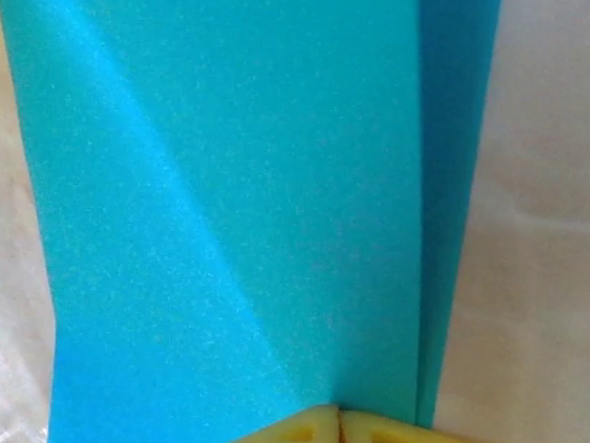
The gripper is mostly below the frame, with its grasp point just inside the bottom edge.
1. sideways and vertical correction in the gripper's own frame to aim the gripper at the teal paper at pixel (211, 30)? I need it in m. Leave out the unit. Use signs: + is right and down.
-0.020, -0.063
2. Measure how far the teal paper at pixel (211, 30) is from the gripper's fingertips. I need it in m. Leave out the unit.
0.067
